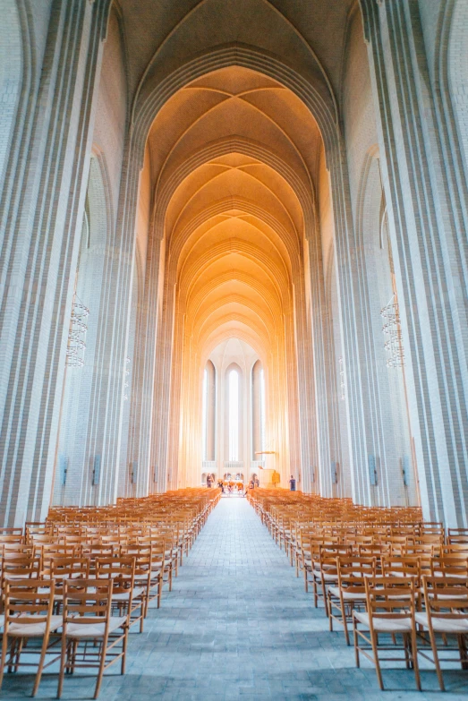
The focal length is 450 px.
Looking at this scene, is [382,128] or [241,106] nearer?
[382,128]

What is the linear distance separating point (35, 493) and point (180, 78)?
16.9 meters

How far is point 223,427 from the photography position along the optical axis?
5425 centimetres

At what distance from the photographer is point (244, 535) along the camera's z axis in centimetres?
1357

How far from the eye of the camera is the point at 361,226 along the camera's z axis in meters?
16.2

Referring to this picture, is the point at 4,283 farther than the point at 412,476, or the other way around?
the point at 412,476

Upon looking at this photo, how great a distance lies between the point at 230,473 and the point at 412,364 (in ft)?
151

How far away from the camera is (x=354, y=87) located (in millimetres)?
16156

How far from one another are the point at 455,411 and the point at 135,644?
6628 millimetres

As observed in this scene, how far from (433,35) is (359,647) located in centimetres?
1176

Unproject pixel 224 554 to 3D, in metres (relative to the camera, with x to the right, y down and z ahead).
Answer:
(-0.22, 4.59, 10.10)

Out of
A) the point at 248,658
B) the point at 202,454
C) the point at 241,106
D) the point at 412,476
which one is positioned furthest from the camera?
the point at 202,454

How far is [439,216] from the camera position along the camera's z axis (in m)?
9.18

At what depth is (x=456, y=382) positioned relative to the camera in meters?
8.44

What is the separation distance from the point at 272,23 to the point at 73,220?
13.5 metres

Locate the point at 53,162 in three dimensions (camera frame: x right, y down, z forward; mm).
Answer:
(-3830, -3982, 9523)

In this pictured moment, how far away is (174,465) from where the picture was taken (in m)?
30.4

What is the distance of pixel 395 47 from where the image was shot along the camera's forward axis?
10711mm

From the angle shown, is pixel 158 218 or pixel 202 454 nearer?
pixel 158 218

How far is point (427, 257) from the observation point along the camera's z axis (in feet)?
30.1

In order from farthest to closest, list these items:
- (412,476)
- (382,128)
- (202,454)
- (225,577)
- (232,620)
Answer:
1. (202,454)
2. (412,476)
3. (382,128)
4. (225,577)
5. (232,620)

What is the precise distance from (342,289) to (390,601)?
1308 centimetres

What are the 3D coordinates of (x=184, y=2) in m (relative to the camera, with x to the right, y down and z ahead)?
(-1.85, -13.11, 16.92)
